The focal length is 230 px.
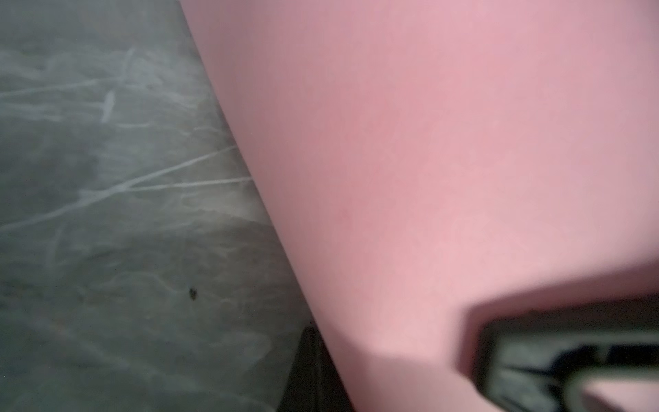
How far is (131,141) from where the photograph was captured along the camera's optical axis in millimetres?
83

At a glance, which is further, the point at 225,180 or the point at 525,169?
the point at 225,180

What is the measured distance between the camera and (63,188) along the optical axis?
0.076 m

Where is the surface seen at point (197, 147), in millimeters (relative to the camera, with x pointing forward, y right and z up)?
(90, -47, 22)

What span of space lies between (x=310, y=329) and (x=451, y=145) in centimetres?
7.8

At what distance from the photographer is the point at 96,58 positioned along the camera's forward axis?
0.082 m

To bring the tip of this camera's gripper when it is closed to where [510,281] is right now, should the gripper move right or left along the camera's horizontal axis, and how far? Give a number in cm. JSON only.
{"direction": "right", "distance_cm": 4.1}

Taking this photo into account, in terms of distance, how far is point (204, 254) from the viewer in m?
0.087

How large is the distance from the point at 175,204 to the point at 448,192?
89mm

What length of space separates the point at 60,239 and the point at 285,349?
8.5cm

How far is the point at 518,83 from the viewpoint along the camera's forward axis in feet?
0.142

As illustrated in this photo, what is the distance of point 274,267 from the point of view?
0.310 ft

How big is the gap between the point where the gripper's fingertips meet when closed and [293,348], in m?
0.011

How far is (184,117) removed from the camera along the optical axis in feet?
0.292

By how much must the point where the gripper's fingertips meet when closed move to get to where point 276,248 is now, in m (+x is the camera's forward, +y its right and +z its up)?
(0.000, -0.018, 0.034)

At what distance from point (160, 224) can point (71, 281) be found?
3.0cm

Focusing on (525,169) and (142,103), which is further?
(142,103)

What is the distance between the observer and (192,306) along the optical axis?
0.084 meters

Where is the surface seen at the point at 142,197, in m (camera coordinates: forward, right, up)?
(0.082, -0.063, 0.003)

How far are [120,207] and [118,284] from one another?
0.080 feet

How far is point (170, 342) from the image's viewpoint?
0.081 meters

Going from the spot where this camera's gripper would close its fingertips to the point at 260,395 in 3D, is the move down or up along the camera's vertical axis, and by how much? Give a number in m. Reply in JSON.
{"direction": "down", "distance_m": 0.017}

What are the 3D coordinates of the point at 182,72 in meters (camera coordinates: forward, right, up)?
(0.090, -0.054, 0.049)

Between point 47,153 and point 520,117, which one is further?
point 47,153

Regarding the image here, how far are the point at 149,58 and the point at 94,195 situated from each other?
5.1 cm
